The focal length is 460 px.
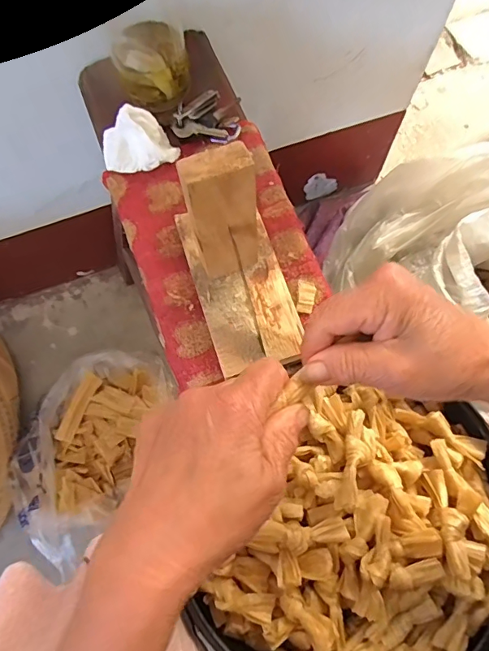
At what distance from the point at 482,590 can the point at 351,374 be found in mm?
253

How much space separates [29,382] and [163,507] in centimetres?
70.6

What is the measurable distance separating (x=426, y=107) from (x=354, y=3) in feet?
1.832

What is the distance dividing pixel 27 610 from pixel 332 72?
0.685 m

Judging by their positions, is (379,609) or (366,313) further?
(379,609)

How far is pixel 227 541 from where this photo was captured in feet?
0.681

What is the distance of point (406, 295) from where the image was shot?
0.230m

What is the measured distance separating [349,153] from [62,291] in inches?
23.19

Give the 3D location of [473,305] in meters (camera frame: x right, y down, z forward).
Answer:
(0.286, -0.025, 0.571)

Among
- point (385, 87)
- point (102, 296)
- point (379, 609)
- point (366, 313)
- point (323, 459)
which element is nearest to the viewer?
point (366, 313)

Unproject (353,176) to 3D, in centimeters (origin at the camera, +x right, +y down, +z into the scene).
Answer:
(21.3, -29.1, 89.1)

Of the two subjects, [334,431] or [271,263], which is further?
[334,431]

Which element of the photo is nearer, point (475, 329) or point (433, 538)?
point (475, 329)

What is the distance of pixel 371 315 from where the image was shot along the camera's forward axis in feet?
0.770

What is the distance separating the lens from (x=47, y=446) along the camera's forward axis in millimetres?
694

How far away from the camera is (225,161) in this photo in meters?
0.265

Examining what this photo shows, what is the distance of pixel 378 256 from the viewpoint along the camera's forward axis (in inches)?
25.22

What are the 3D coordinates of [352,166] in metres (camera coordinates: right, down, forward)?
(0.203, -0.300, 0.862)

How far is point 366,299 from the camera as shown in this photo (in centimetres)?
23.3

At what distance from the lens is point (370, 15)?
1.829 feet

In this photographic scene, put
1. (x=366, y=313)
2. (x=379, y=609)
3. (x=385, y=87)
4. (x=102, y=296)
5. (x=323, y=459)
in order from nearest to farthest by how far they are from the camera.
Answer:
(x=366, y=313)
(x=379, y=609)
(x=323, y=459)
(x=385, y=87)
(x=102, y=296)

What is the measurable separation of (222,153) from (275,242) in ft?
0.455

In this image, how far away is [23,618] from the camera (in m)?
0.338
